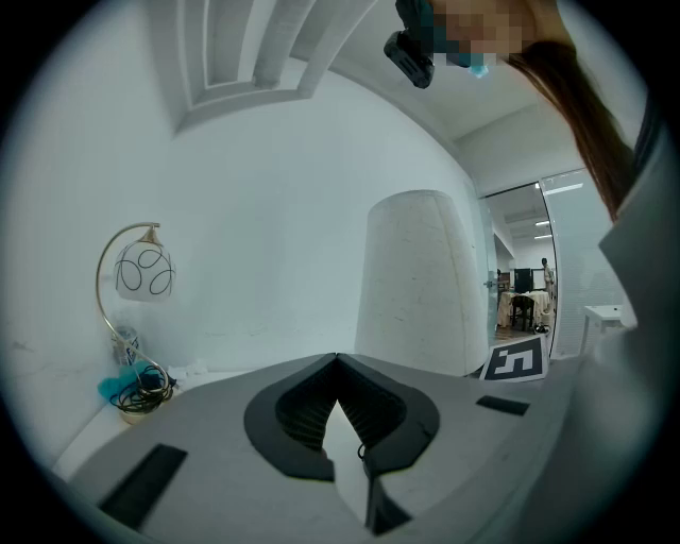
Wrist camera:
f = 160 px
1. camera to the point at (272,218) longer than camera to the point at (470,196)?
No
2. The point at (272,218) is how far from the point at (245,163)? A rough figure will do.
About 24 centimeters apart.
3. Tell me how far it is between the point at (262,199) and the point at (367,175). A rough figure will do.
Around 52 centimeters.
